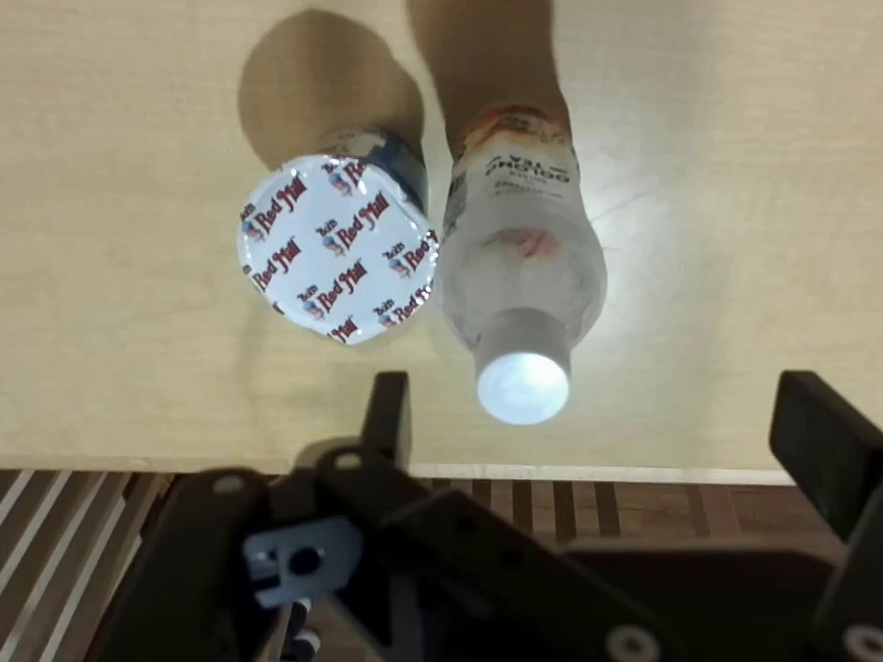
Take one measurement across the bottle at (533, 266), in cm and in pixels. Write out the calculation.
True size: about 6.3 cm
Opposite edges: (439, 252), (606, 278)
Size in the image = sqrt((606 - 439)^2 + (278 - 252)^2) = 169 px
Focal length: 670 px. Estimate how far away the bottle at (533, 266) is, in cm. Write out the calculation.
Depth = focal length * true size / size in the image = 670 * 6.3 / 169 = 25.0 cm
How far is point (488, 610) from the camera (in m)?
0.079
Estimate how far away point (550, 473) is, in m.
0.525
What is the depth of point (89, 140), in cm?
38.5
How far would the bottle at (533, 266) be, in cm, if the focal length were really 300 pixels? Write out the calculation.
Depth = focal length * true size / size in the image = 300 * 6.3 / 169 = 11.2 cm
